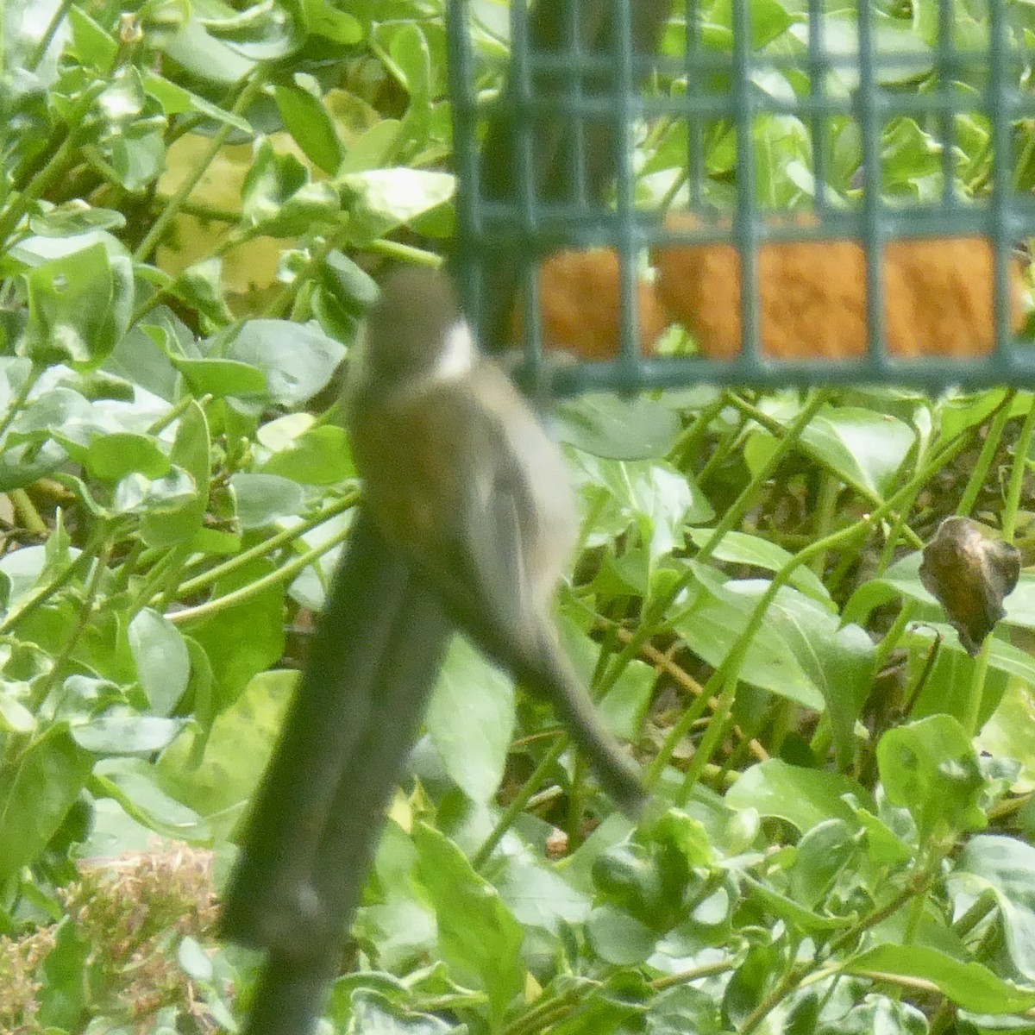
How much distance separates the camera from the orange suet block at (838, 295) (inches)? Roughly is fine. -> 20
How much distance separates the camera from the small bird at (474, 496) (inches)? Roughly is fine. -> 21
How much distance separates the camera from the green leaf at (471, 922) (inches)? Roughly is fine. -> 22
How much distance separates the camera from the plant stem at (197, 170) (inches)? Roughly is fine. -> 24
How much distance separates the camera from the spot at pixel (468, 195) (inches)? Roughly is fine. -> 20
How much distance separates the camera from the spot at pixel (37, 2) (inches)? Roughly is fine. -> 22
